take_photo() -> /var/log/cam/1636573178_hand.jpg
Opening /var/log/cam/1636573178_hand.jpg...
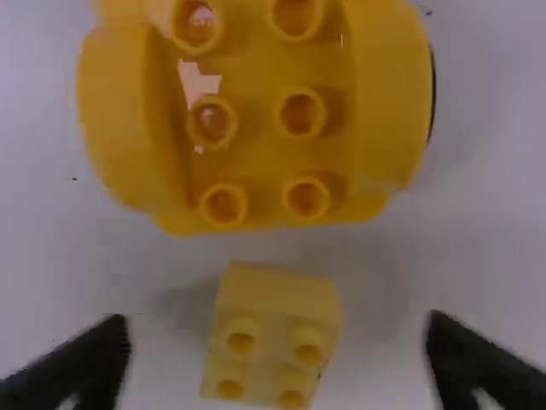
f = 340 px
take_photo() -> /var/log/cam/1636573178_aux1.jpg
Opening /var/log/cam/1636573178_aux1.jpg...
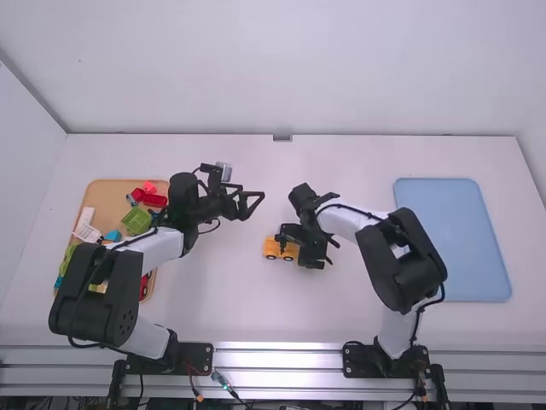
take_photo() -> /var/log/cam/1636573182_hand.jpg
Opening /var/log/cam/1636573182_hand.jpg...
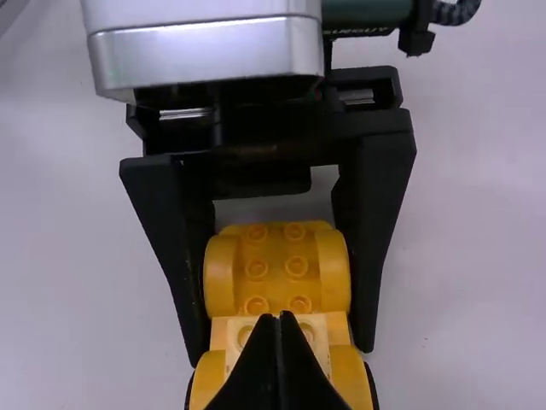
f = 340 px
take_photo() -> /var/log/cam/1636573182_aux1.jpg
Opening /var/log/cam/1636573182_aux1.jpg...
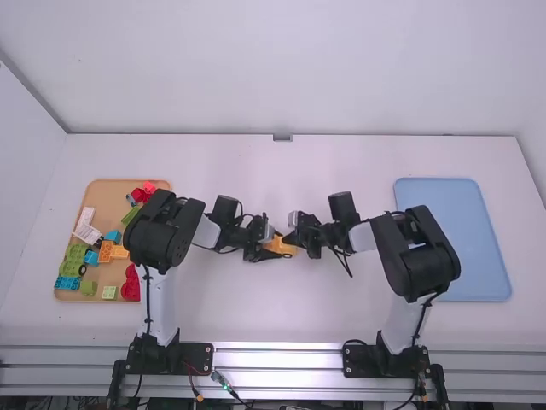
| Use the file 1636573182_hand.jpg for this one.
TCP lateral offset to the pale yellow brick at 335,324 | Right: 21 mm. |
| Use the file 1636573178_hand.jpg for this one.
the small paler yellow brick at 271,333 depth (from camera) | 82 mm. |
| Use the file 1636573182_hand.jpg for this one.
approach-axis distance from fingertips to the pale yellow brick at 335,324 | 18 mm. |
